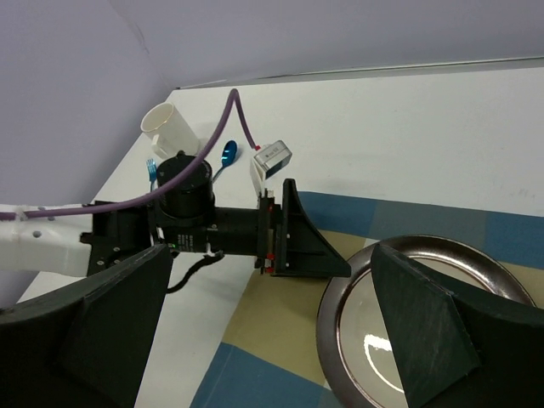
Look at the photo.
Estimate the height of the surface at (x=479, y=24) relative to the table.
Approx. 5.5 cm
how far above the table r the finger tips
Approx. 29.8 cm
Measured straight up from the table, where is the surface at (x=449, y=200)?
Approx. 0.0 cm
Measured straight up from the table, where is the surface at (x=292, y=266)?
Approx. 11.8 cm
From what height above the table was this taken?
Approx. 41.8 cm
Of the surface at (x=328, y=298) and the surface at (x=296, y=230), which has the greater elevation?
The surface at (x=296, y=230)
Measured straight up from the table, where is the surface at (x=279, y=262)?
Approx. 13.6 cm
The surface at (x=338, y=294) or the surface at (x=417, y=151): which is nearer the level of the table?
The surface at (x=417, y=151)
